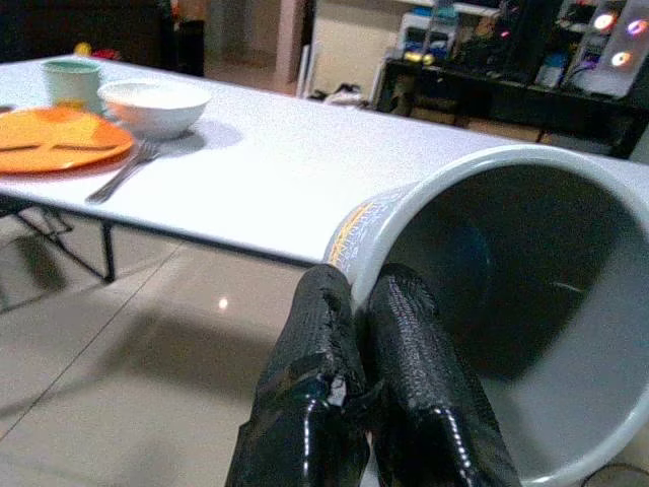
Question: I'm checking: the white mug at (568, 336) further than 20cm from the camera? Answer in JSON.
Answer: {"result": false}

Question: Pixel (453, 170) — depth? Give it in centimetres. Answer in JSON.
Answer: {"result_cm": 8.7}

